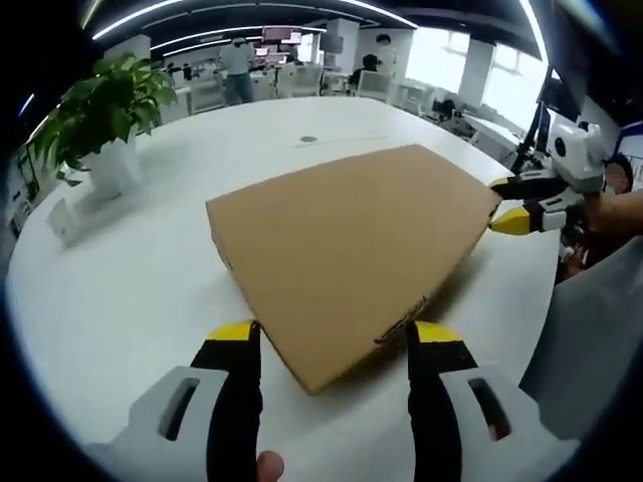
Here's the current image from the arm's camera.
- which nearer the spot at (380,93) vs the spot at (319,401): The spot at (319,401).
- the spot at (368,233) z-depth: 13.9 centimeters.
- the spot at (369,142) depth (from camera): 50.4 centimeters.
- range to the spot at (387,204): 16.3 centimeters.
